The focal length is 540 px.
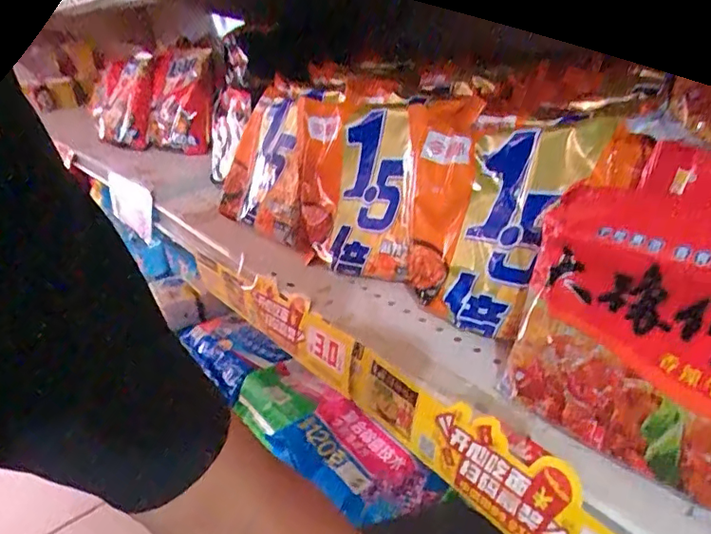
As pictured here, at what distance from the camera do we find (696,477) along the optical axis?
9.50 inches

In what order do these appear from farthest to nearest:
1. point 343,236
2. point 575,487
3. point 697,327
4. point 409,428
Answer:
point 343,236, point 409,428, point 575,487, point 697,327

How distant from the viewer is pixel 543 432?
12.06 inches

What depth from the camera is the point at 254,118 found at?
61.1cm

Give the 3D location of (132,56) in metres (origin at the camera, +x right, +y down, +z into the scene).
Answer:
(-0.412, -0.388, 1.002)

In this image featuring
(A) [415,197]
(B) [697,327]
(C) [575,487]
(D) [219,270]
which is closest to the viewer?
(B) [697,327]

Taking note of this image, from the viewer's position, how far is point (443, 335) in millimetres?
407

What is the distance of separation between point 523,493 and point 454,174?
0.722ft

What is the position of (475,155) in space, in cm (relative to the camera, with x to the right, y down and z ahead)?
(8.4, -7.9, 38.3)

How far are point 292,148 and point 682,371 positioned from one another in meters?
0.389

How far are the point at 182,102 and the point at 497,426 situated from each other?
2.693 ft

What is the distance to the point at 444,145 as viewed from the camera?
399 mm

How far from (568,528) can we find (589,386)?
72 millimetres

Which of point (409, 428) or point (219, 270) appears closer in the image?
point (409, 428)

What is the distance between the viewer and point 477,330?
0.387 m

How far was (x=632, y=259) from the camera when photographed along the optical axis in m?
0.262

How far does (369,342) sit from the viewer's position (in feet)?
1.312

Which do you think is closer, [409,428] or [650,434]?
[650,434]

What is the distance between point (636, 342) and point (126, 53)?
1.026 meters

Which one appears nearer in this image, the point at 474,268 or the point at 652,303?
the point at 652,303

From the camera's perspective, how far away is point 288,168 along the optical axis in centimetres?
53.6

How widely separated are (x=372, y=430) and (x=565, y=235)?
45.0 cm

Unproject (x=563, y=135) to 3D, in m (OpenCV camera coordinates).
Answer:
(0.131, -0.083, 0.342)
